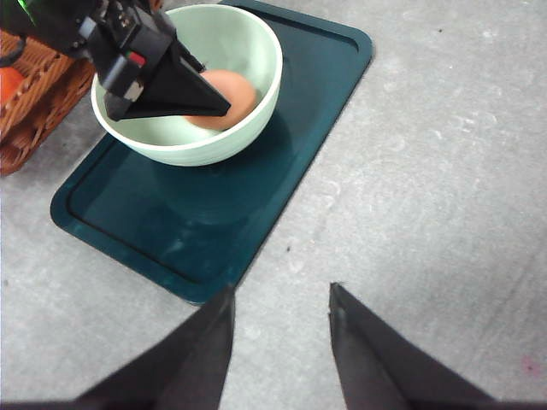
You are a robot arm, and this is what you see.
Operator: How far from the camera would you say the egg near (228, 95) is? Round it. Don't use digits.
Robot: twenty-seven centimetres
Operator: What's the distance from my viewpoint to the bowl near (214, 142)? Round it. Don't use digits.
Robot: twenty-four centimetres
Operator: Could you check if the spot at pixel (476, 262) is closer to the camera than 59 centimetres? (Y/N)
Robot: Y
